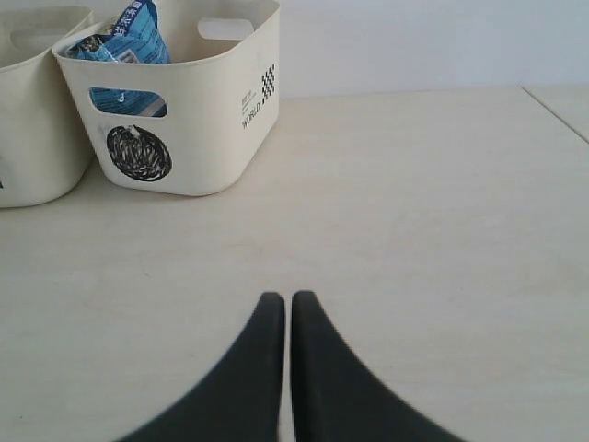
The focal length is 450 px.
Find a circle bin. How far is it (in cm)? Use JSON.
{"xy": [176, 102], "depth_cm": 39.8}
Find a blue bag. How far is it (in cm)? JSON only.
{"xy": [124, 38], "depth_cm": 47.0}
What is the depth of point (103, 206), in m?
0.467
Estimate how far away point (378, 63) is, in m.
0.647
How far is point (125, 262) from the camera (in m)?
0.396
